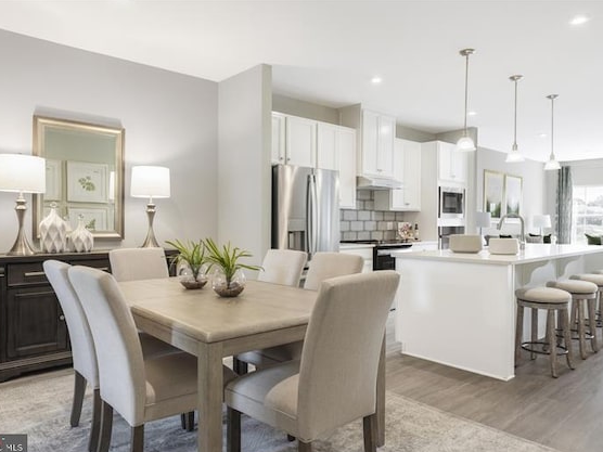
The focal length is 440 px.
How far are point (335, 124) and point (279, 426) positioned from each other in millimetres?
4673

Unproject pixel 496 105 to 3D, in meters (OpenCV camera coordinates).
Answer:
(2.43, -1.50, 5.47)

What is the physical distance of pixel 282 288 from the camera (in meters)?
2.51

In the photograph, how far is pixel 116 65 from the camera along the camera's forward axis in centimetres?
398

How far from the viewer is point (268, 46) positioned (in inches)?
145

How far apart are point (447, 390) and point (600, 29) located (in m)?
2.90

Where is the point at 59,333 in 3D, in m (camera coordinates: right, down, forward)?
(-1.82, 0.81, 3.27)

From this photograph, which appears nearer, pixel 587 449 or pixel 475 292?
pixel 587 449

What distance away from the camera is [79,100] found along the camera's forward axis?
3.77m

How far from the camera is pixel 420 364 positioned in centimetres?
344

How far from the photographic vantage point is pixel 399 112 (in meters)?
5.88

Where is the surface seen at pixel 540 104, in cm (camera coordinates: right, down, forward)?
(296, -150, 542)

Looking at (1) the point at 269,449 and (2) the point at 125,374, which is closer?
(2) the point at 125,374

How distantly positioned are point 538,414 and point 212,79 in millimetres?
4053

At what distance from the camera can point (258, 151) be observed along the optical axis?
411 centimetres

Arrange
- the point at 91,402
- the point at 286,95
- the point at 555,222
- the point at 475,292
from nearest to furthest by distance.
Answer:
the point at 91,402
the point at 475,292
the point at 286,95
the point at 555,222

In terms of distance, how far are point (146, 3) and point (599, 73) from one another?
13.6 feet

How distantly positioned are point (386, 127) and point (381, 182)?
800 mm

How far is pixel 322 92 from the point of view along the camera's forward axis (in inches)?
197

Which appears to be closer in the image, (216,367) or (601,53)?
(216,367)

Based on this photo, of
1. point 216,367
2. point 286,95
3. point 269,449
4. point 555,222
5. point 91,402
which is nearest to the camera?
point 216,367

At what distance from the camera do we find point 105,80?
12.9 ft

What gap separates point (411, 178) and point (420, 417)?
4447 mm
